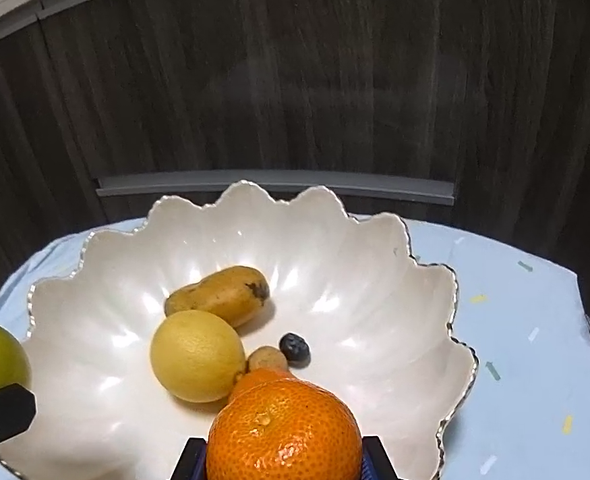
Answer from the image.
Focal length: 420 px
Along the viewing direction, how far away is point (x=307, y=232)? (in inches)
12.2 in
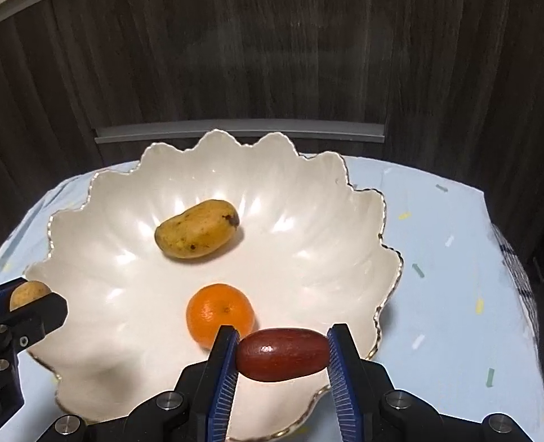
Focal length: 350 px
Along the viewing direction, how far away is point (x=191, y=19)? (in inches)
18.6 in
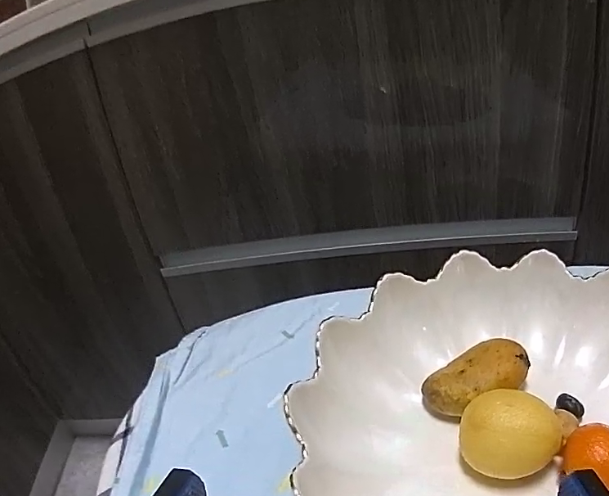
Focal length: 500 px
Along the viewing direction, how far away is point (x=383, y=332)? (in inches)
13.5 in
